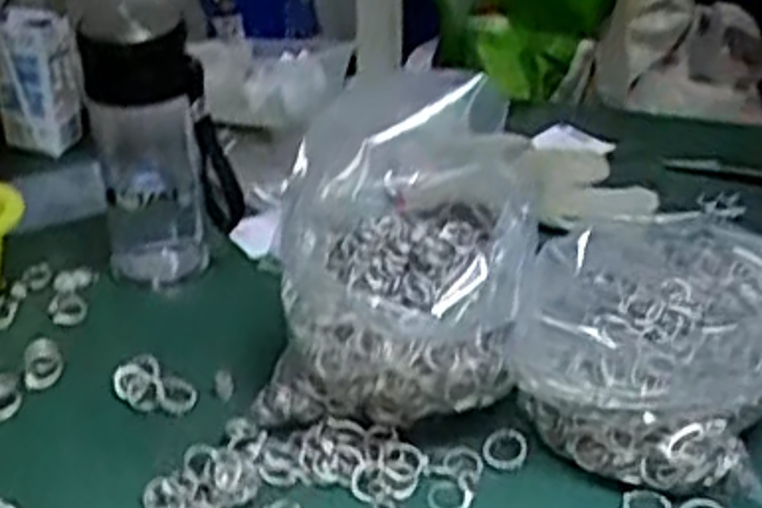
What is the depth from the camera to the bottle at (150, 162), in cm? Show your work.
Edges: (125, 4), (166, 285)
True size across the view ≈ 18.9 cm
Apparent size = √((166 − 125)² + (285 − 4)²) = 284 px
Focal length ≈ 1130 px
Distance = focal length × true size / apparent size = 1130 × 18.9 / 284 = 75.2 cm
